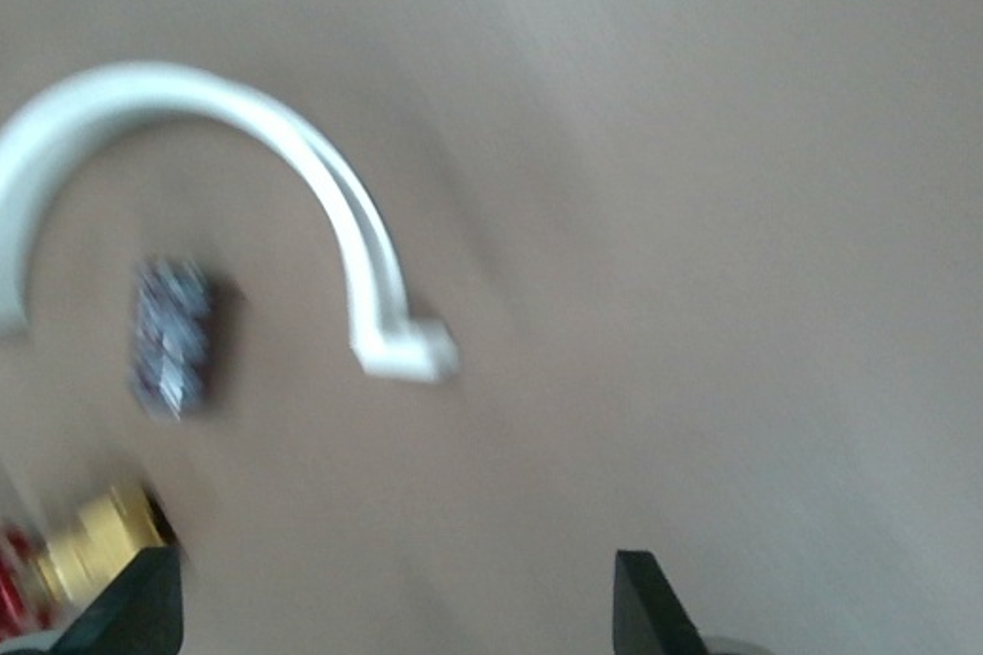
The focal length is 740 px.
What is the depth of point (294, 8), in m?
0.246
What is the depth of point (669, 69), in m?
0.225
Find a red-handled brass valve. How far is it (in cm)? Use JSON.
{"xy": [50, 568], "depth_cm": 27.2}
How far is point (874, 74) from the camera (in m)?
0.213
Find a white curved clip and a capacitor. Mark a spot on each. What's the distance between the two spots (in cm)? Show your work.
White curved clip: pixel (146, 89), depth ≈ 24.4 cm
Capacitor: pixel (173, 336), depth ≈ 24.7 cm
Difference in the image plane ≈ 8.3 cm
Depth difference = 24.7 - 24.4 = 0.3 cm
Straight-line distance = sqrt(difference in the image plane^2 + depth difference^2) = sqrt(8.3^2 + 0.3^2) = 8.3 cm
